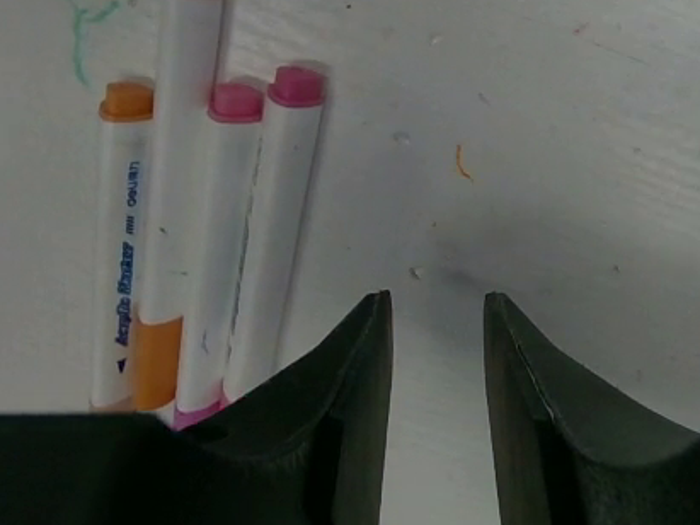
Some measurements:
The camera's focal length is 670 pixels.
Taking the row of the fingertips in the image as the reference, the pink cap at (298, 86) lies above it.
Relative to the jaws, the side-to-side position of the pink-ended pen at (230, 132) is 5.1 centimeters to the left.
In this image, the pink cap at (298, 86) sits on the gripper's left.
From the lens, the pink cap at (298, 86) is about 15.6 centimeters away.
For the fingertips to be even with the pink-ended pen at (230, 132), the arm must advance 3.6 centimeters.
